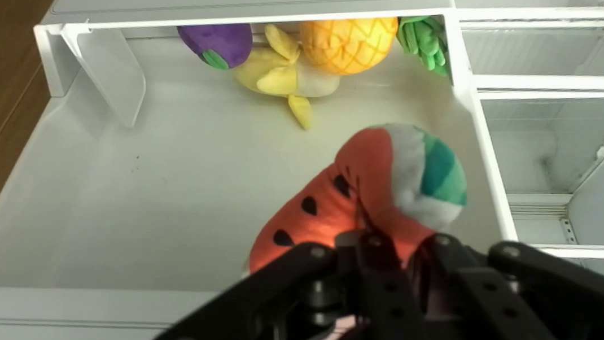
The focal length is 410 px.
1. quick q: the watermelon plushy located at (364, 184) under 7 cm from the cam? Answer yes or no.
no
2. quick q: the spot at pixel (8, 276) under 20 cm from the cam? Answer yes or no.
no
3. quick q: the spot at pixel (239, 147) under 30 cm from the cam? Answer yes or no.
no
